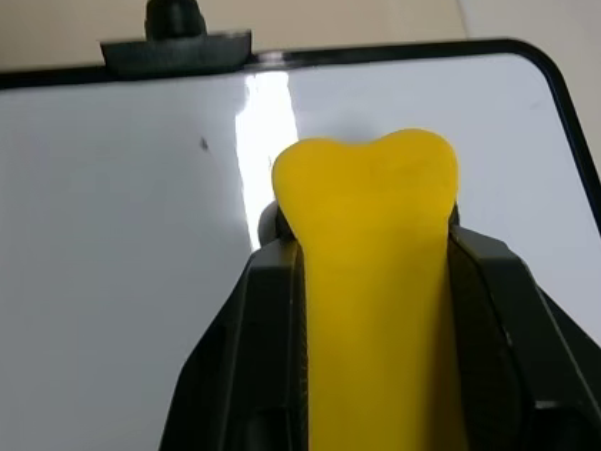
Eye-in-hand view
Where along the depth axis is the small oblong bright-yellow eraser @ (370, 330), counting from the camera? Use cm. 8.9cm.
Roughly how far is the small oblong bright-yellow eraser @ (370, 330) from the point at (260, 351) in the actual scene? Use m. 0.025m.
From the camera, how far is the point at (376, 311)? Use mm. 89mm.
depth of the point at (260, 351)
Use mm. 70mm.
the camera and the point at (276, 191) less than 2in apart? Nope.
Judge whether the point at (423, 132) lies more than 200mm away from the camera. Nope.
